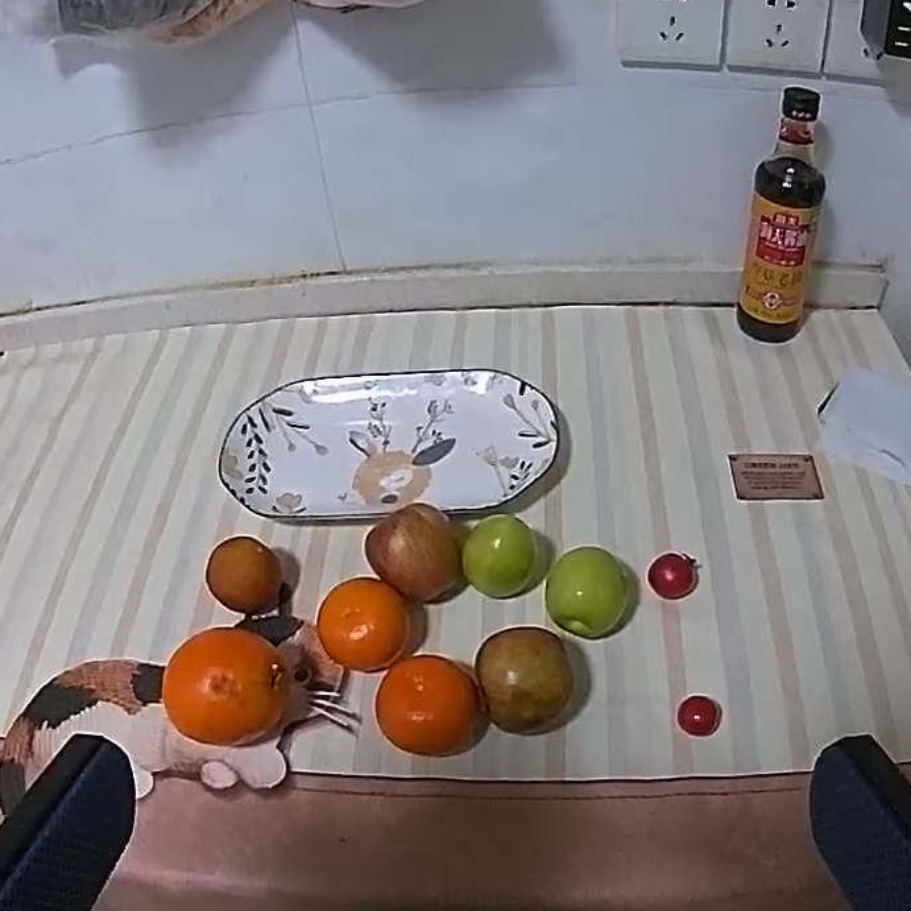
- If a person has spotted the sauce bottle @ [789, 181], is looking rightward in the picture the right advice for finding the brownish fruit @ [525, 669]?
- no
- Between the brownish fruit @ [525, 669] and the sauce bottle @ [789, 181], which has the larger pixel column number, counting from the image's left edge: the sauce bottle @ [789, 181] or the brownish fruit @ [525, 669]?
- the sauce bottle
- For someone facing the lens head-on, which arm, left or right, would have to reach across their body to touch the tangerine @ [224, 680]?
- left
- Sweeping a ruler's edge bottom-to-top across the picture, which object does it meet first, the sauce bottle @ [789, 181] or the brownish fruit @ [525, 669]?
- the brownish fruit
